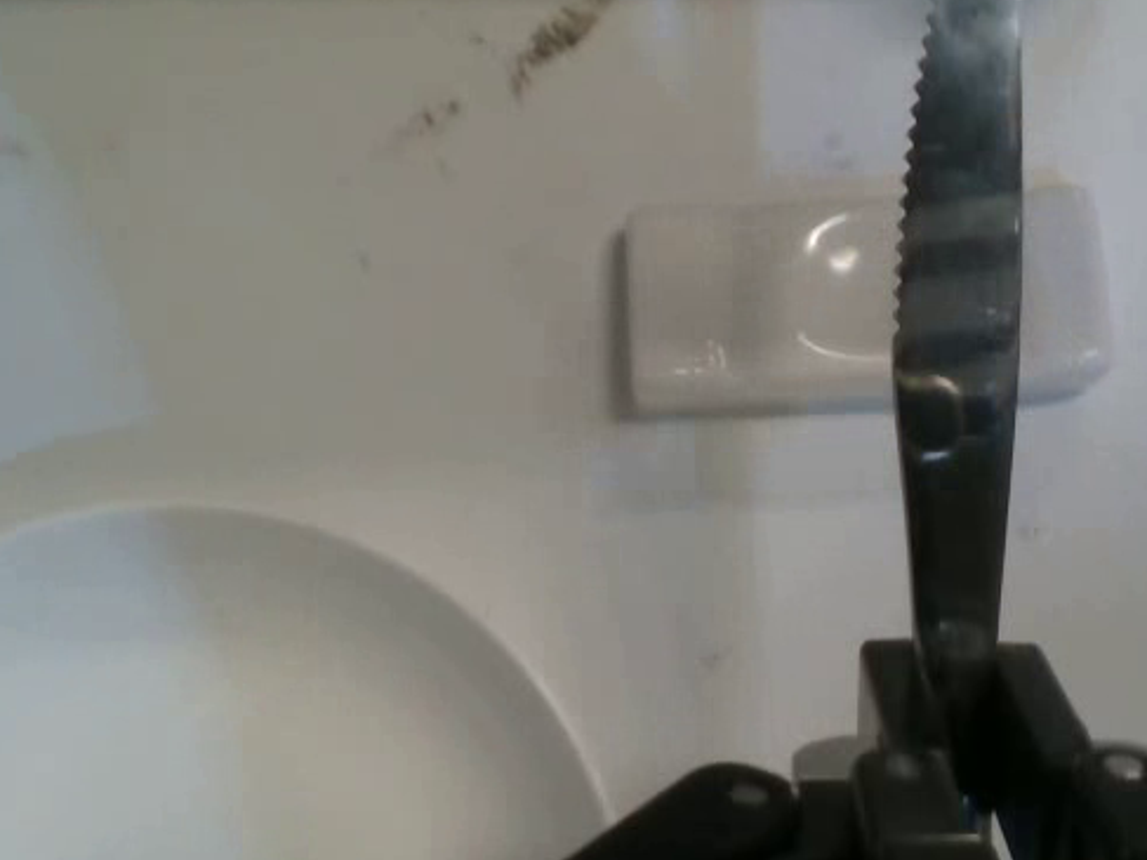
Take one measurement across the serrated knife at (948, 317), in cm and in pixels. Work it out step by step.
Actual size ≈ 1.4 cm
Edges: (896, 316), (1019, 320)
Size in pixels = √((1019 − 896)² + (320 − 316)²) = 123 px
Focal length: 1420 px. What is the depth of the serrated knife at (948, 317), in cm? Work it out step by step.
Depth = focal length × actual size ÷ size in pixels = 1420 × 1.4 ÷ 123 = 16.2 cm
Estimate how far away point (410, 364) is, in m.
0.315
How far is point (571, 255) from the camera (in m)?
0.319
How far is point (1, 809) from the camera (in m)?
0.296
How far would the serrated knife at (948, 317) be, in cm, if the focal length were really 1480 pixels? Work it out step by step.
Depth = focal length × actual size ÷ size in pixels = 1480 × 1.4 ÷ 123 = 16.8 cm
